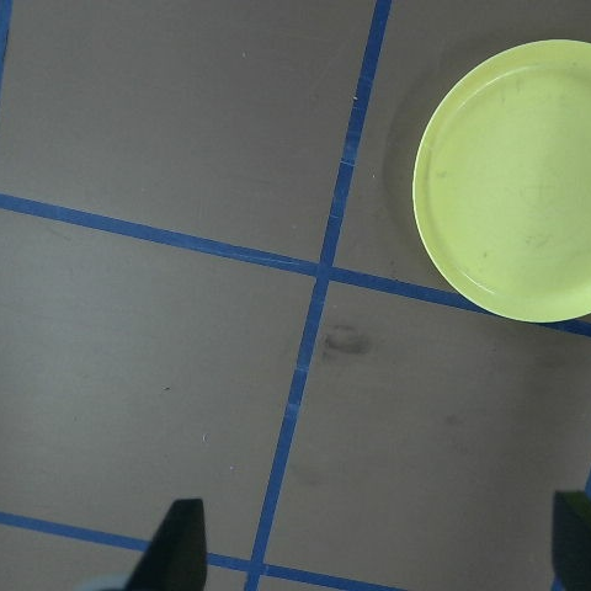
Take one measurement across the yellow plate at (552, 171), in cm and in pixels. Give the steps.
Actual span ≈ 18.6 cm
Edges: (550, 41), (550, 320)
Apparent span = 320 − 41 = 279 px
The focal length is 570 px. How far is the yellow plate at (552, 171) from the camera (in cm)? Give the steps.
Distance = focal length × actual span / apparent span = 570 × 18.6 / 279 = 38.0 cm
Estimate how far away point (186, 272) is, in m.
0.404
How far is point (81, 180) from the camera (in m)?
0.391
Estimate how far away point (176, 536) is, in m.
0.124
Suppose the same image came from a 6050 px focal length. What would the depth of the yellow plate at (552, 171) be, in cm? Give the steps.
Distance = focal length × actual span / apparent span = 6050 × 18.6 / 279 = 403.3 cm
